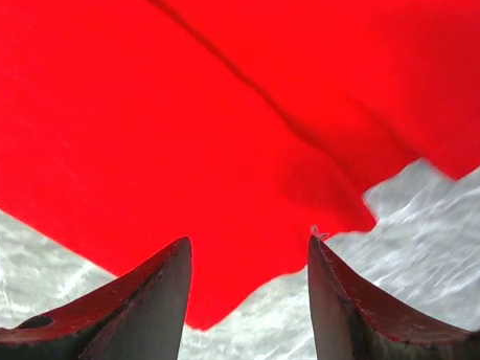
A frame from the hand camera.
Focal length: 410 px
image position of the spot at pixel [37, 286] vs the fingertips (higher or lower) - Lower.
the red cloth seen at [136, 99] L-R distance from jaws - Left 4.7 centimetres.
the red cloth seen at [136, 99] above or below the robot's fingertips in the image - Above.
